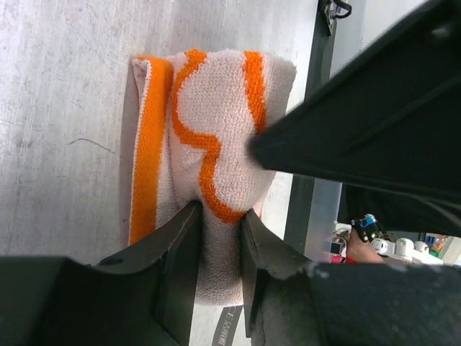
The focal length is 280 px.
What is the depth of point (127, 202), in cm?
13.0
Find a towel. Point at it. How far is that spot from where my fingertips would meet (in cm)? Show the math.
Where the fingertips would meet: pixel (219, 209), depth ~ 14.9 cm
Towel: pixel (205, 102), depth ~ 11.7 cm
Ahead = object depth - fingertip depth = 11.7 - 14.9 = -3.2 cm
Right of the fingertips ~ -0.5 cm
Down from the fingertips ~ -4.8 cm
Straight-line distance = sqrt(ahead**2 + right**2 + down**2) = sqrt((-3.2)**2 + (-0.5)**2 + (-4.8)**2) = 5.8 cm
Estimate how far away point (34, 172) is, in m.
0.093
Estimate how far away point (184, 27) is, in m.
0.148
